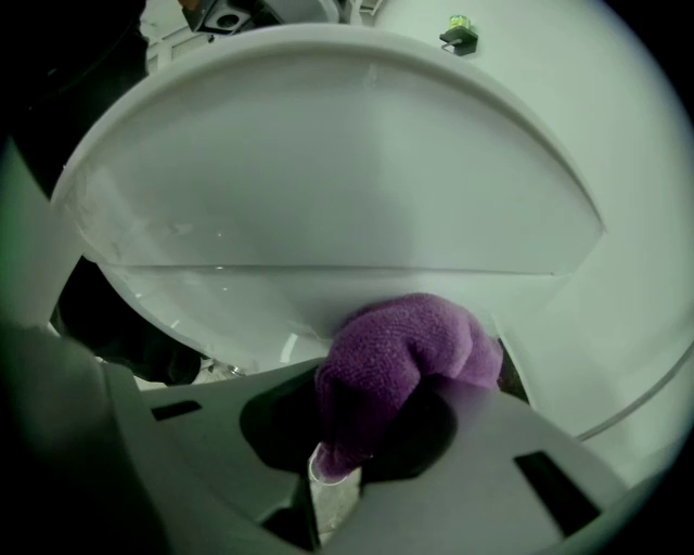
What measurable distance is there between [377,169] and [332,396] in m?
0.102

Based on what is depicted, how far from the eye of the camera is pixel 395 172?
59 millimetres

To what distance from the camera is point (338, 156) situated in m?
0.057

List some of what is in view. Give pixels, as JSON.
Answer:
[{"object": "purple cloth", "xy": [397, 351]}]

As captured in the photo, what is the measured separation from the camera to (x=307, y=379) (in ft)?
0.241

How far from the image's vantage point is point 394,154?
0.055m

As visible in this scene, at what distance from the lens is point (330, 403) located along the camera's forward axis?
67 millimetres

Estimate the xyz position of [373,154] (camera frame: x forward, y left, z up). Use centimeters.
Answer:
(5.6, -1.0, 4.9)

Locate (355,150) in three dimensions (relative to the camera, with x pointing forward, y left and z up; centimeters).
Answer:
(5.5, -0.3, 5.0)

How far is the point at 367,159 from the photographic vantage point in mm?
57

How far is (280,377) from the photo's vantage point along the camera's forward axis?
71 mm

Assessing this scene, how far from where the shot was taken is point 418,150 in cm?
5.3
